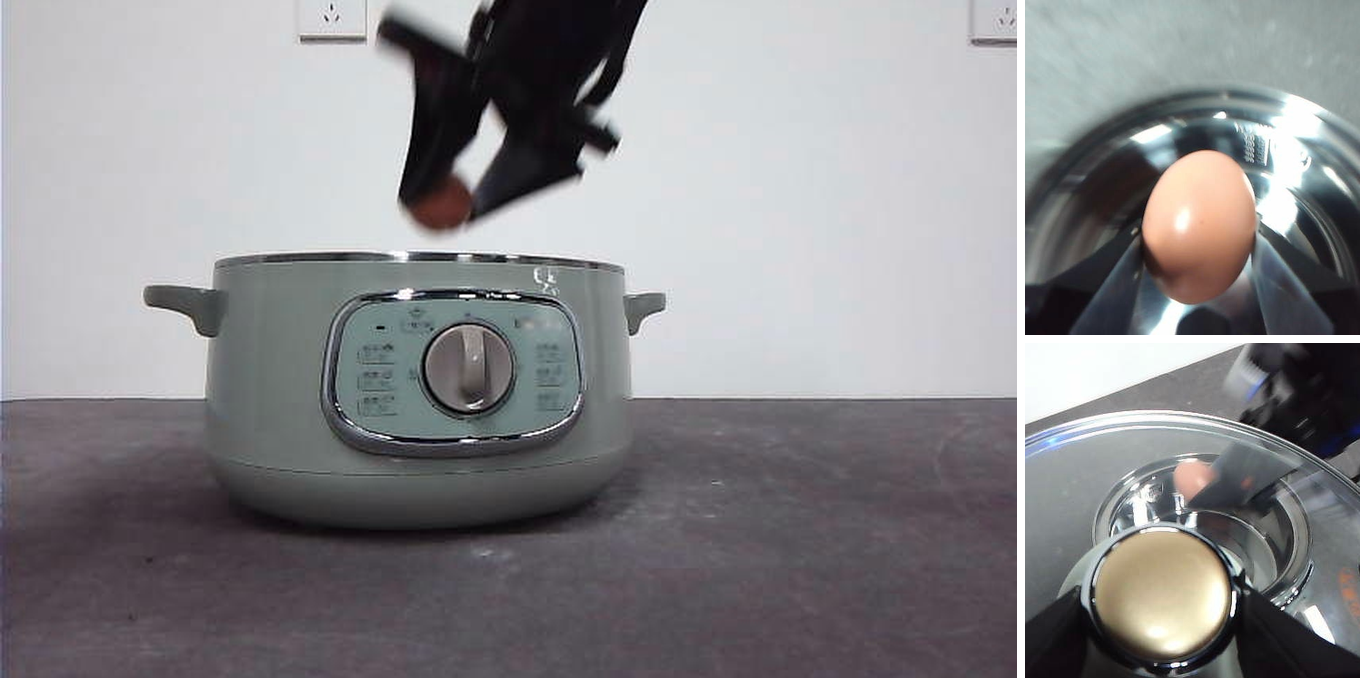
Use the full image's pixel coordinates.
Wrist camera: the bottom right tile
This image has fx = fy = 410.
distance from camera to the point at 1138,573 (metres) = 0.108
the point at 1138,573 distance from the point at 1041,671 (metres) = 0.034
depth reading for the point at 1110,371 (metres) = 0.835
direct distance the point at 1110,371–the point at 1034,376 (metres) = 0.156
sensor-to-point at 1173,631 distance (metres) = 0.100
